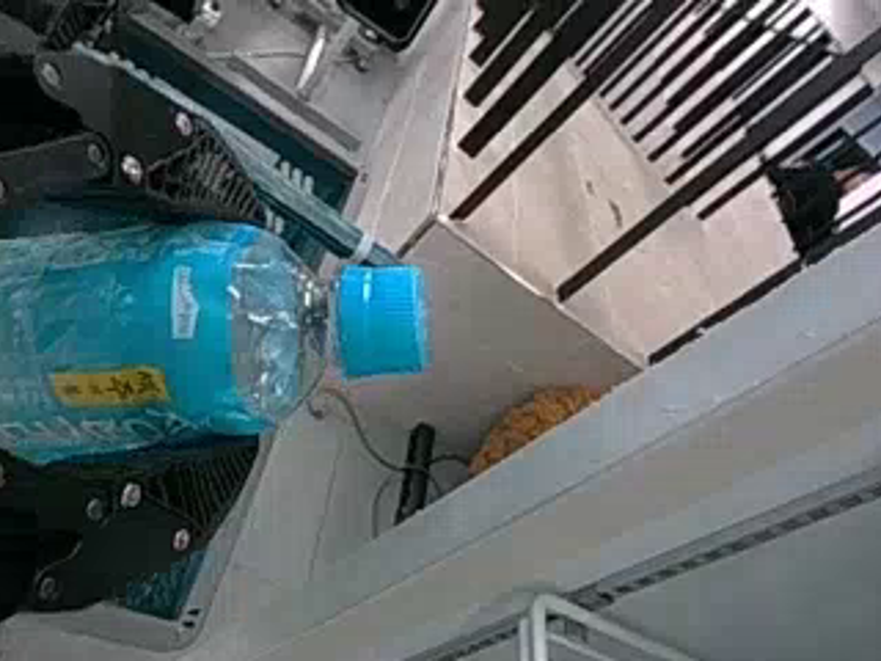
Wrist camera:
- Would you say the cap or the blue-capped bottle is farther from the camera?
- the cap
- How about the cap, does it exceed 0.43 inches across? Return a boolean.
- true
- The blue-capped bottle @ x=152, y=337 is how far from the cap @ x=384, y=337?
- 2.4 inches
